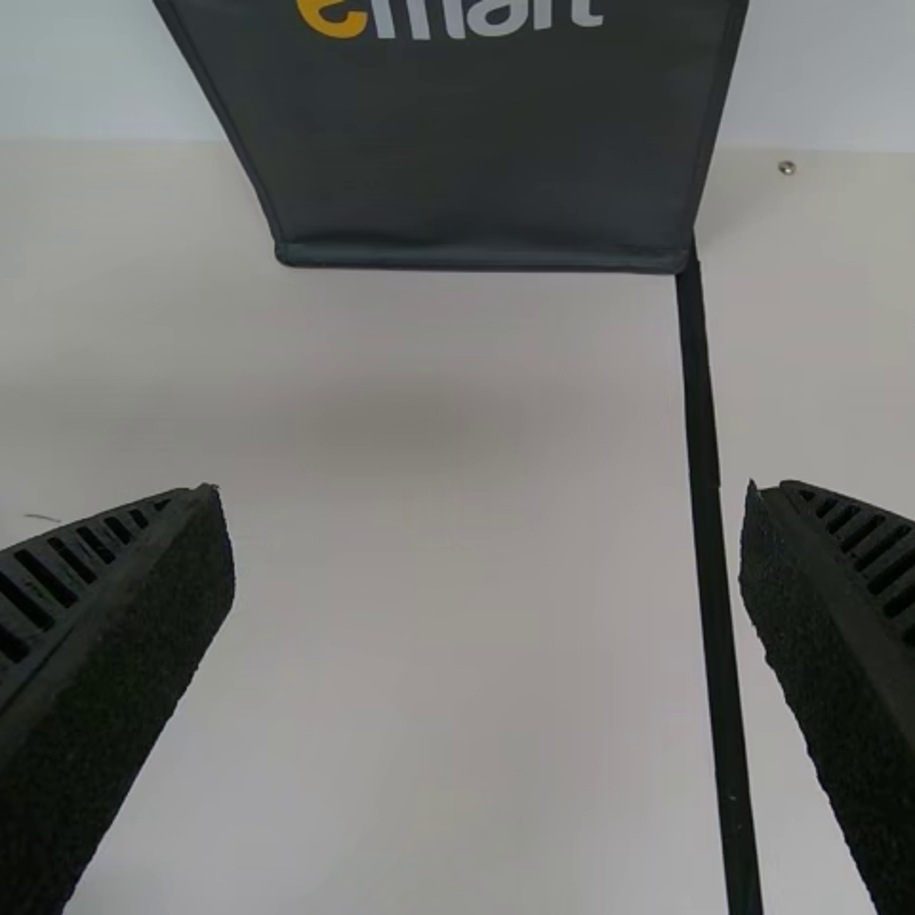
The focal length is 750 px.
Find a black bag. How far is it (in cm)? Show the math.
Pixel: (460, 134)
Edges: (229, 136), (713, 136)
Size in the image = 713 - 229 = 484 px
Physical size ≈ 28.6 cm
Distance from the camera = focal length * physical size / size in the image = 750 * 28.6 / 484 = 44.3 cm
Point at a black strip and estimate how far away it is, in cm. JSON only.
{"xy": [736, 856], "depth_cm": 38.2}
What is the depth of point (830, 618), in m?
0.084
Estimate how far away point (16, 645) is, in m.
0.077
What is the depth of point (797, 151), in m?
0.592
